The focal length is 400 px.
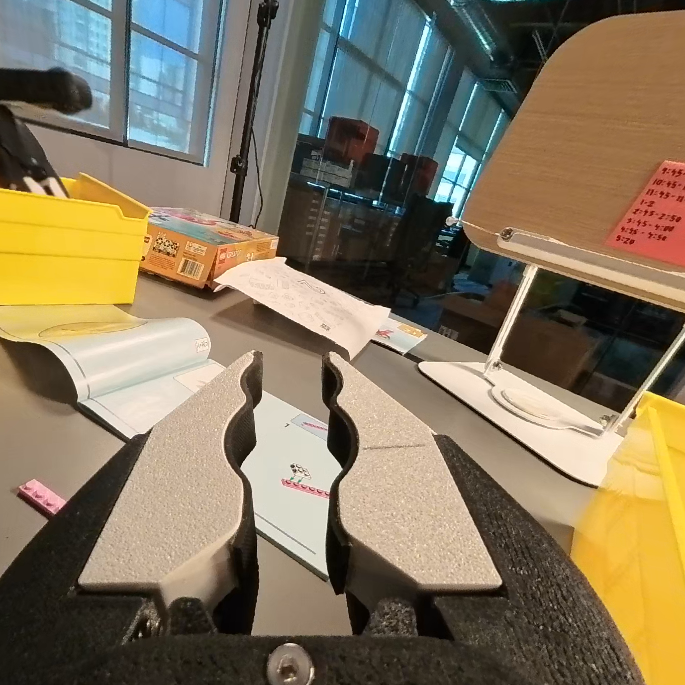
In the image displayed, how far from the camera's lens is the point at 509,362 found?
2.87 metres

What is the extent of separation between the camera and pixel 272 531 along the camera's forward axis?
0.20m

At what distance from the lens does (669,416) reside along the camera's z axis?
264 millimetres

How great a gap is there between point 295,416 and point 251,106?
3.117ft

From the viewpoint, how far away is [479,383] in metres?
0.51

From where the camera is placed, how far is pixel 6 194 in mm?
303

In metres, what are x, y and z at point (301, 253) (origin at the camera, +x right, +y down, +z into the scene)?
(-0.445, -0.838, 4.099)

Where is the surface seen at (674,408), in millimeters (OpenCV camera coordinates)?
(194, 43, 262)

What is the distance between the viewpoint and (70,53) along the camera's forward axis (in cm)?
255.4

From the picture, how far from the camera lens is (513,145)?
50.1 centimetres

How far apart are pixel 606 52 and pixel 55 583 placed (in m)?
0.60

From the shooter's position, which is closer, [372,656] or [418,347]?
[372,656]

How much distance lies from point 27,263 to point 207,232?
277mm

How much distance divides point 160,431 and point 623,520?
0.21m

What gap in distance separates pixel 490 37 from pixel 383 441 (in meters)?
6.14

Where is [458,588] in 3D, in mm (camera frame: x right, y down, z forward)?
(18, 39, 61)

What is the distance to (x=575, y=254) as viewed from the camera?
1.365 feet

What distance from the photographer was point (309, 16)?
11.361ft

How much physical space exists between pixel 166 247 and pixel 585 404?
0.59 meters
